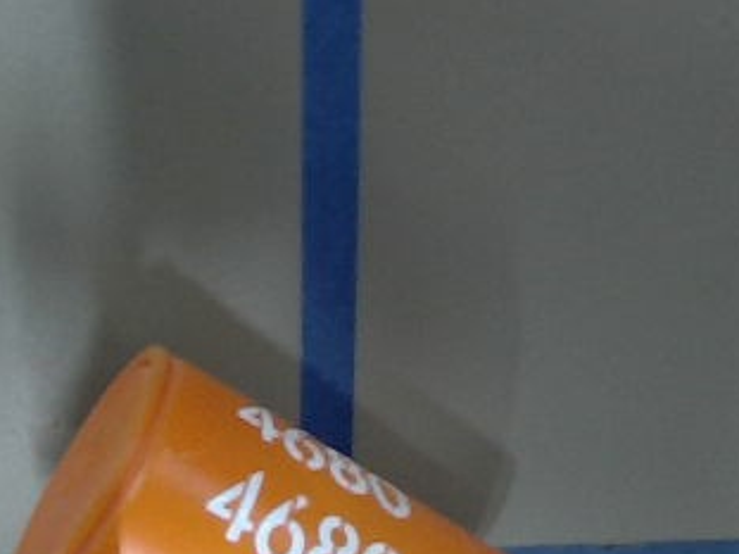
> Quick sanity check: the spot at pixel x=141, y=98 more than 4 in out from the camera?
Yes.
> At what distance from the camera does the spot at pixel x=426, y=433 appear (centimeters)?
21.0 cm.
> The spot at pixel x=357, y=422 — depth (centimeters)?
20.8 cm.
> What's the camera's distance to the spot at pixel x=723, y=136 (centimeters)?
19.5 cm.
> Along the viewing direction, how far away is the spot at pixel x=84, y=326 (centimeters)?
19.6 cm.
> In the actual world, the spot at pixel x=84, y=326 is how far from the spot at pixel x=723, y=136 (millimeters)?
118 mm.
